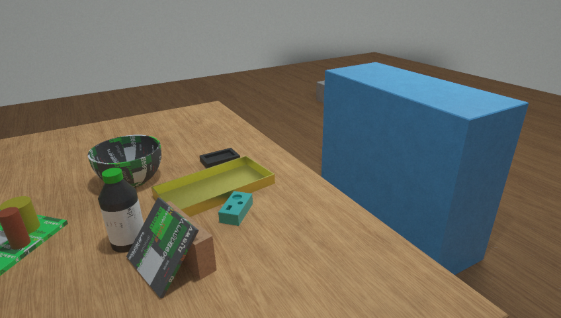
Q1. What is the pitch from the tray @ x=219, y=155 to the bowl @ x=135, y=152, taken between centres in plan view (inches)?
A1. 8.3

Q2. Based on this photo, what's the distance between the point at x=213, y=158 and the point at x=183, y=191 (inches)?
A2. 6.1

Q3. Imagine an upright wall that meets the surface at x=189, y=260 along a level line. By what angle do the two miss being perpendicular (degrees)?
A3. 90

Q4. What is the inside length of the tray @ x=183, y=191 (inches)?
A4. 9.2

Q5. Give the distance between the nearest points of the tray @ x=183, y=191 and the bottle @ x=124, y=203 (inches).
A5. 2.2

